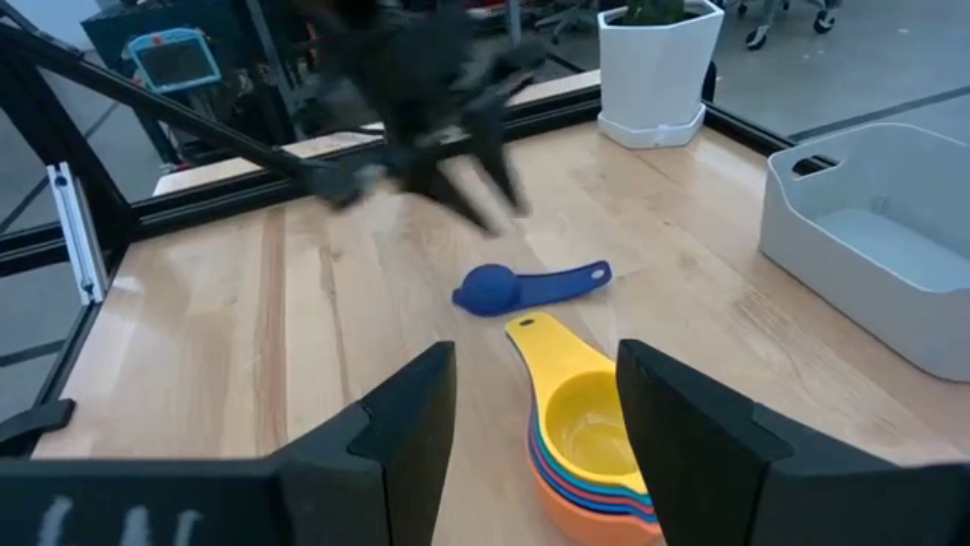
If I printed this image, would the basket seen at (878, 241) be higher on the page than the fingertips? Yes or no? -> Yes.
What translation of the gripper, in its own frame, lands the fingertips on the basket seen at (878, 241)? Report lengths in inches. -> Right: 12.5 inches; down: 2.4 inches; forward: 11.8 inches.
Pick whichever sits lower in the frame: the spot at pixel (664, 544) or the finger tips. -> The spot at pixel (664, 544).
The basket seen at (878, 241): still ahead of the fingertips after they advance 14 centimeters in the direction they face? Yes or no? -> Yes.
